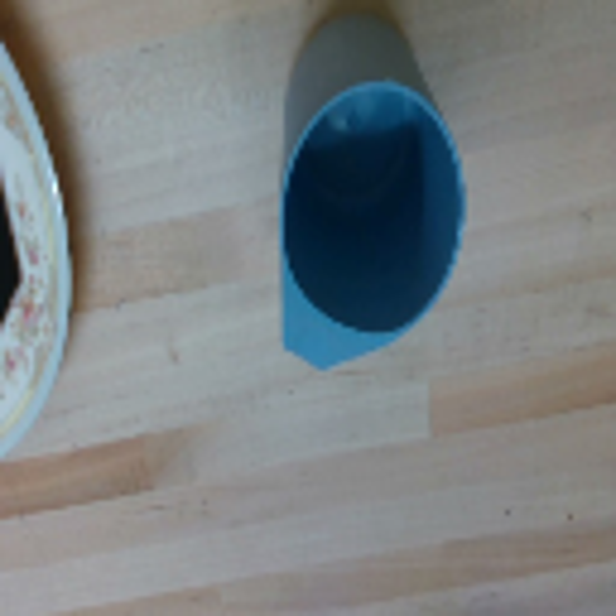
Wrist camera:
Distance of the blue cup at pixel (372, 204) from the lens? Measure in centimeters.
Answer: 32.8 cm
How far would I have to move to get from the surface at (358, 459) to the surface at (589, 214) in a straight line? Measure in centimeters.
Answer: 17.4 cm
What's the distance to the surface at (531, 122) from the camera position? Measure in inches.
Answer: 12.4 in
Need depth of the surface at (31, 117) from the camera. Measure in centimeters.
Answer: 30.3 cm
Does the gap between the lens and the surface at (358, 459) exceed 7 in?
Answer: yes
